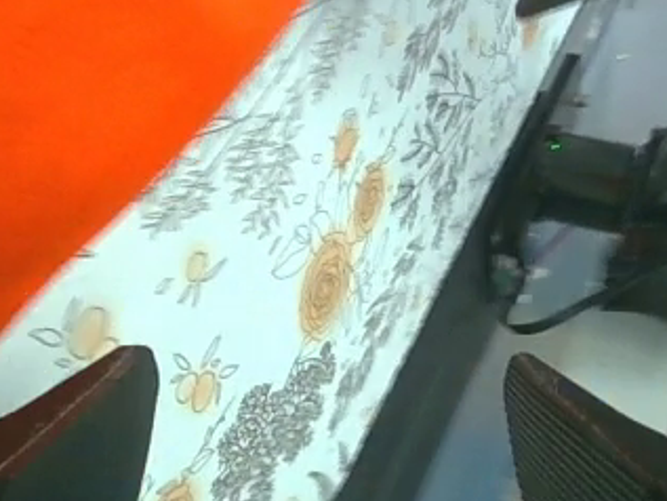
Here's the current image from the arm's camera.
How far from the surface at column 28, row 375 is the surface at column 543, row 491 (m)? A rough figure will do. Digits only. 0.12
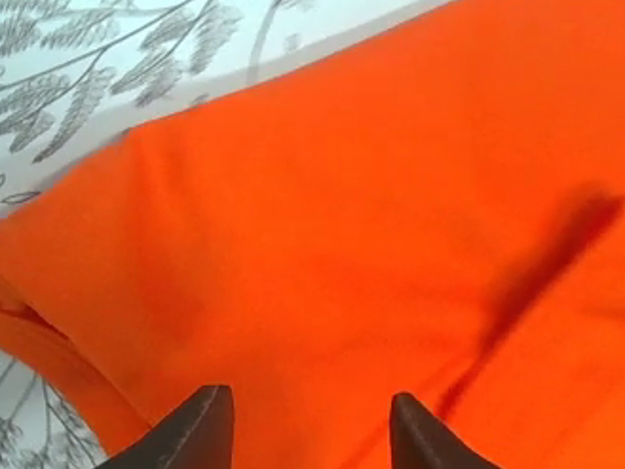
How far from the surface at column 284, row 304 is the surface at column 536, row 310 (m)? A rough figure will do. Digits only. 0.08
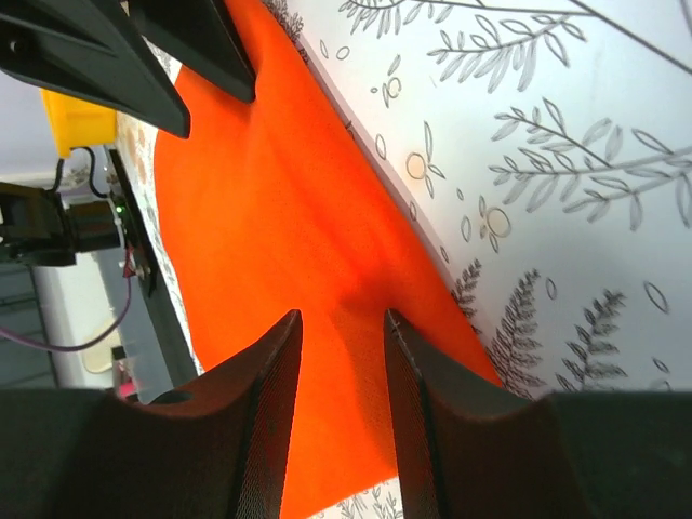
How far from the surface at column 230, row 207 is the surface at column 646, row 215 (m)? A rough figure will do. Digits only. 0.19
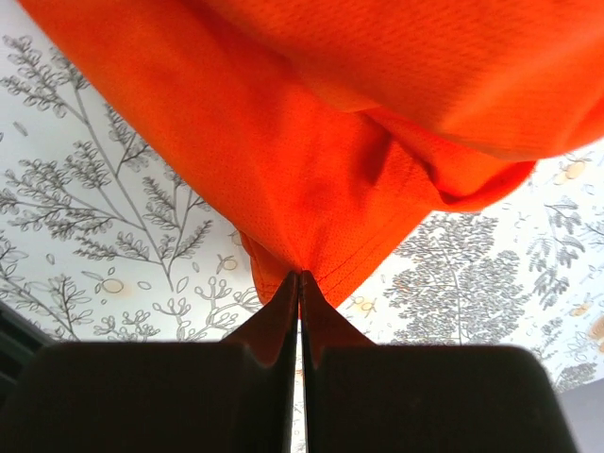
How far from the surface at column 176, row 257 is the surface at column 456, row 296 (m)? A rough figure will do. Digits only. 0.17
